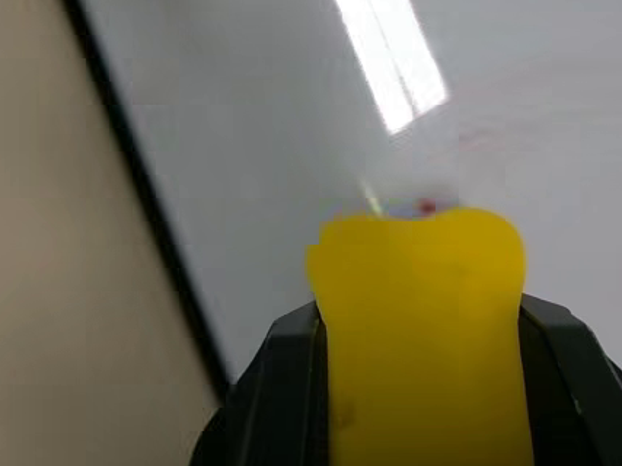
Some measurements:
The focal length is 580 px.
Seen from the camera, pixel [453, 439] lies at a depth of 7.1 cm.
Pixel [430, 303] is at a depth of 8.0 cm.
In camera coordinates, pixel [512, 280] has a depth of 8.1 cm.
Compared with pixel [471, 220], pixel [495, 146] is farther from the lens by 6.8 cm.
